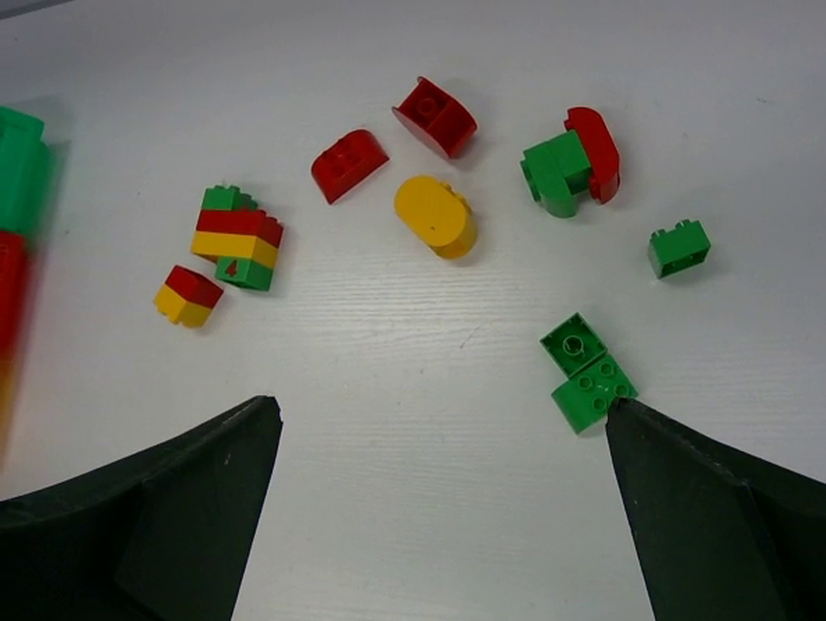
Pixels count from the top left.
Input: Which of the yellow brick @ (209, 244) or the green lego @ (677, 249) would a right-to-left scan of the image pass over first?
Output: The green lego
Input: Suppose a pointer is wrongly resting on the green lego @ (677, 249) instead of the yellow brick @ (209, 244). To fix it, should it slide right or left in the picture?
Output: Left
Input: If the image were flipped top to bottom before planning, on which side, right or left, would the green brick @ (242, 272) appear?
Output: Left
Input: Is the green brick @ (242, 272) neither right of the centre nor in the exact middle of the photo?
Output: Yes
